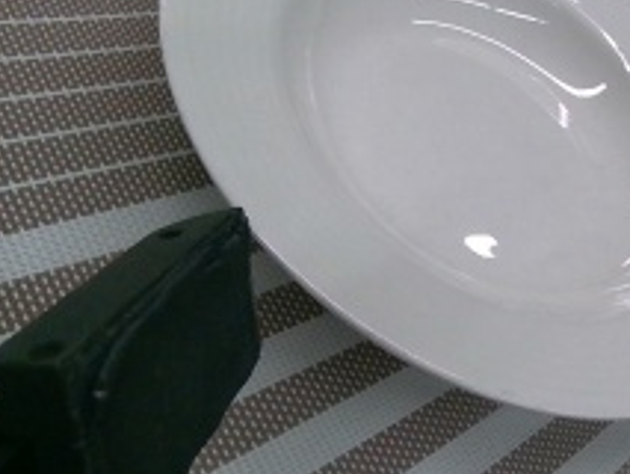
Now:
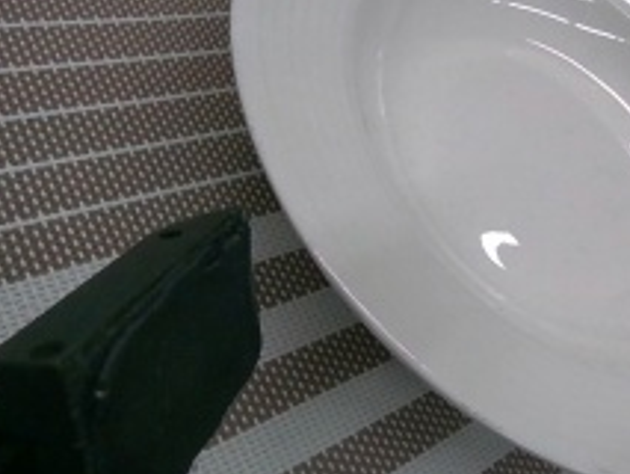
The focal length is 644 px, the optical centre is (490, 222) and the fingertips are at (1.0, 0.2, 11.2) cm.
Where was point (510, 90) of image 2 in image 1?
[435, 71]
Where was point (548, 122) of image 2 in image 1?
[473, 98]
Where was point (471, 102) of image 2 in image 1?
[397, 82]
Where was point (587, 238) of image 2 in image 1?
[511, 199]
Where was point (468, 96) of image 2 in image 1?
[394, 77]
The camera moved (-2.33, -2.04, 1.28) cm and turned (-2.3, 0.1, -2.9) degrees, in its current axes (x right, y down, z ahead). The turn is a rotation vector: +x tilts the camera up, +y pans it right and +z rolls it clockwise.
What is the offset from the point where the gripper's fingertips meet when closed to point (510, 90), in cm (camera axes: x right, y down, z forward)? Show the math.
In image 1: (435, 71)
Lens distortion: small
With the camera's turn undone = (435, 71) rotated by (2.3, -0.1, 2.9) degrees = (442, 41)
Parallax in x = 442 − 510 = -68 px
Pixels from centre = 442 − 490 = -48 px
Depth = (focal length × move right − pixels from centre × move ahead) ÷ parallax = (644 × (-2.33) − (-48) × 1.28) ÷ (-68) = (-1500.52 − (-61.44)) ÷ (-68) = -1439.08 ÷ (-68) = 21.2 cm
Right of the camera = (x − centre x) × depth ÷ focal length = (510 − 490) × 21.2 ÷ 644 = 0.7 cm
Down from the camera = (y − centre y) × depth ÷ focal length = (90 − 222) × 21.2 ÷ 644 = -4.3 cm
Offset = (right, down, depth) − fingertips = (0.7, -4.3, 21.2) − (1.0, 0.2, 11.2) = (-0.3, -4.5, 10.0) cm
Between the fingers? no
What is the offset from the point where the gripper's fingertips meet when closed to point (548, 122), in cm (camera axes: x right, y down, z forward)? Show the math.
In image 1: (473, 98)
Lens distortion: small
With the camera's turn undone = (473, 98) rotated by (2.3, -0.1, 2.9) degrees = (479, 70)
Parallax in x = 479 − 548 = -69 px
Pixels from centre = 479 − 490 = -11 px
Depth = (focal length × move right − pixels from centre × move ahead) ÷ parallax = (644 × (-2.33) − (-11) × 1.28) ÷ (-69) = (-1500.52 − (-14.08)) ÷ (-69) = -1486.44 ÷ (-69) = 21.5 cm
Right of the camera = (x − centre x) × depth ÷ focal length = (548 − 490) × 21.5 ÷ 644 = 1.9 cm
Down from the camera = (y − centre y) × depth ÷ focal length = (122 − 222) × 21.5 ÷ 644 = -3.3 cm
Offset = (right, down, depth) − fingertips = (1.9, -3.3, 21.5) − (1.0, 0.2, 11.2) = (0.9, -3.5, 10.3) cm
Between the fingers? no
